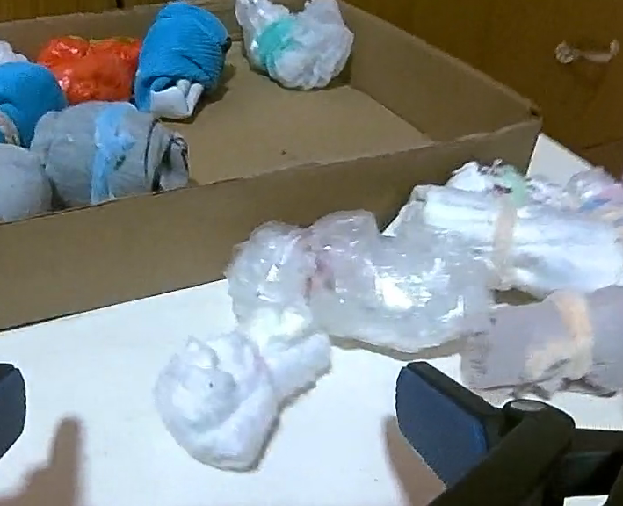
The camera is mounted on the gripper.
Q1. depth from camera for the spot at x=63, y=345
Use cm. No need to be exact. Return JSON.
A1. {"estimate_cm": 19}

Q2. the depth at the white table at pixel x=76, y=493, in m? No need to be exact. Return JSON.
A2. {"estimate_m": 0.15}

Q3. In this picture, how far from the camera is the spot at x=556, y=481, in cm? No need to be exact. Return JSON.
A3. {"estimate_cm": 8}

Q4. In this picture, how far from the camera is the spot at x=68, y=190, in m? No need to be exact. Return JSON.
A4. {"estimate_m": 0.21}

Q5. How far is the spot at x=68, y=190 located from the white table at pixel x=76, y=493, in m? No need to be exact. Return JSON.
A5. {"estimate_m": 0.11}

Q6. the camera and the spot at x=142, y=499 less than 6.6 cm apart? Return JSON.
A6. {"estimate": false}

